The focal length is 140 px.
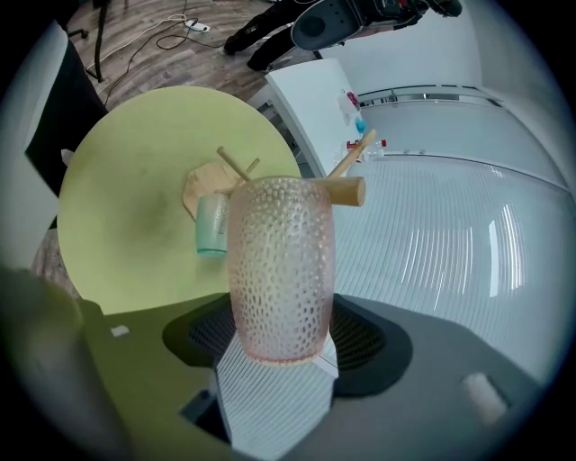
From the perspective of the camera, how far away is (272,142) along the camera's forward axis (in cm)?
41.5

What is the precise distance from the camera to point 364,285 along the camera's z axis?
0.437 m

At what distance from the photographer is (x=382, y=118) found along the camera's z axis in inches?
35.11

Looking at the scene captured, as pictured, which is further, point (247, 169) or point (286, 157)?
point (286, 157)

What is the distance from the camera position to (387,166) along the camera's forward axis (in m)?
0.647

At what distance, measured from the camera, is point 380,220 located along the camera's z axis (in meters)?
0.533

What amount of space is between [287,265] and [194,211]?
1.057 ft

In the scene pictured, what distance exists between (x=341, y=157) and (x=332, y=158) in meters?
0.054

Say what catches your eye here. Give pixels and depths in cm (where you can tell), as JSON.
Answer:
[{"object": "green cup", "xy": [212, 225]}, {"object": "pink dimpled cup", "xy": [281, 266], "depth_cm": 6.5}]

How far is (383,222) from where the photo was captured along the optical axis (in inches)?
20.35

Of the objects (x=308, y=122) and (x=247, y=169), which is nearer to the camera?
(x=247, y=169)

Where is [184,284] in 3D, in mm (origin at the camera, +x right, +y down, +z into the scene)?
(-280, 161, 309)

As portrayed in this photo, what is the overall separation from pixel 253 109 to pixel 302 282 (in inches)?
19.07

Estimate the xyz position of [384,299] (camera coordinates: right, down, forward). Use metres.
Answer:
(0.343, 0.250, 0.375)

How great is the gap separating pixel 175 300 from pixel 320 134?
2.577 feet

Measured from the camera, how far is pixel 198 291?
0.342 meters

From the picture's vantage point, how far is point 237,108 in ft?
0.991

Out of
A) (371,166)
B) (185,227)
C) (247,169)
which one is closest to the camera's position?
(247,169)
